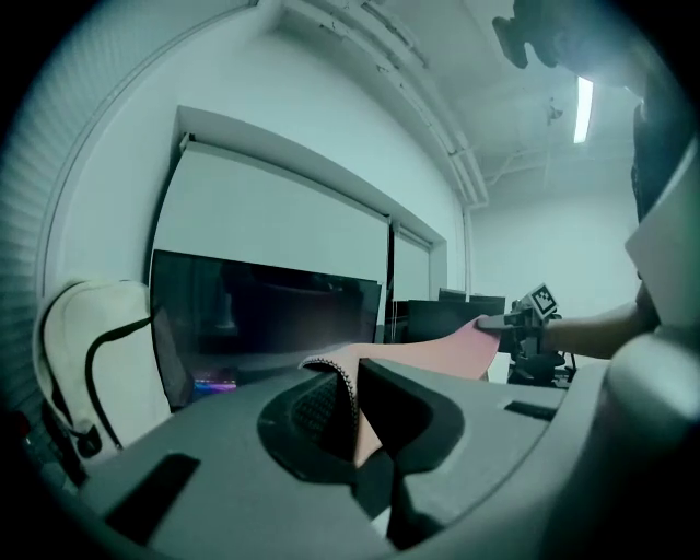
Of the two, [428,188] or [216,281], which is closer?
[216,281]

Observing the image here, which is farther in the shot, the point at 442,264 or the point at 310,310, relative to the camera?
the point at 442,264

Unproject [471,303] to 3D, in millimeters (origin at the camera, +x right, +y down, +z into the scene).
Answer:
(476, 98, 567)

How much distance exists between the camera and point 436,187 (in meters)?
1.633

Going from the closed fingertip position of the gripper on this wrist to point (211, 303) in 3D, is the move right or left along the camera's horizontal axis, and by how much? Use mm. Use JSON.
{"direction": "left", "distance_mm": 292}

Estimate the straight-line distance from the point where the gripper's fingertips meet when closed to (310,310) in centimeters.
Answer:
32.6

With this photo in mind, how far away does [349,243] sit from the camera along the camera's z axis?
0.954 meters

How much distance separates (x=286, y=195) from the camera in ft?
2.317

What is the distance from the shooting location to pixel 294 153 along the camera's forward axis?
2.066 feet

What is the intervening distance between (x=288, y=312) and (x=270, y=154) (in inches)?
29.01

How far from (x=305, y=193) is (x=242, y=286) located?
64.6cm

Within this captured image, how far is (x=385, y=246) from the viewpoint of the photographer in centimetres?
117.6

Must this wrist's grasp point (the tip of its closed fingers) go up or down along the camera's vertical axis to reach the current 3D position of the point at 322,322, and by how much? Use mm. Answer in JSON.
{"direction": "down", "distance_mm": 64}

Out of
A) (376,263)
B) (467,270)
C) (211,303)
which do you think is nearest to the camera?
(211,303)

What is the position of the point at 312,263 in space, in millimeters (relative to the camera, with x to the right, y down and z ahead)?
(-194, -78, 798)

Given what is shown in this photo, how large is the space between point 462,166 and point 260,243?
94.40 inches

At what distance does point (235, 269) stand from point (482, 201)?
10.844 feet

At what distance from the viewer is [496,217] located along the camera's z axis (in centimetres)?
216.3

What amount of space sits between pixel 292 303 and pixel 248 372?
7.82 inches

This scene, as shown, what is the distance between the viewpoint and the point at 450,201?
1.956m

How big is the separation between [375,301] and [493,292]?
2689mm

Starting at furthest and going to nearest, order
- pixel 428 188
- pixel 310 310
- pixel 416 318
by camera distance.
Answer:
pixel 428 188
pixel 416 318
pixel 310 310

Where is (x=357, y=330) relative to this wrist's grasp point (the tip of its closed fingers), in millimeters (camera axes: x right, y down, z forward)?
(9, 114, 406)

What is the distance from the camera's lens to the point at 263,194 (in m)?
0.636

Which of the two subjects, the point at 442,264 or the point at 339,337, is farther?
the point at 442,264

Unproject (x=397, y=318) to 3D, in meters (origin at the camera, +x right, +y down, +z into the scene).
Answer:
(0.384, 0.335, 1.332)

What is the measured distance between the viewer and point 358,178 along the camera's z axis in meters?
0.826
